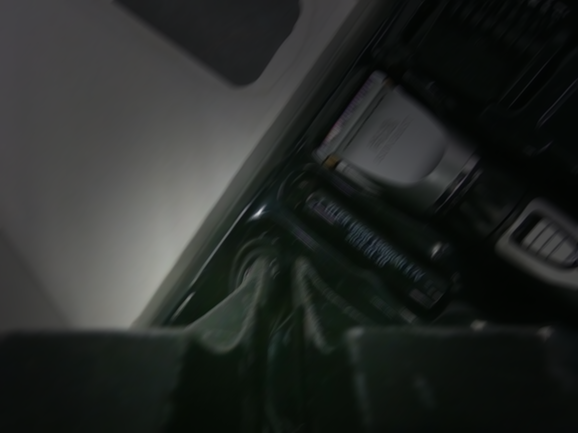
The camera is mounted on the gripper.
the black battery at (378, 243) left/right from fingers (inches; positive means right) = 1.5
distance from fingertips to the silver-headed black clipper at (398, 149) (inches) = 2.7
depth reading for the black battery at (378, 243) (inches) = 5.6
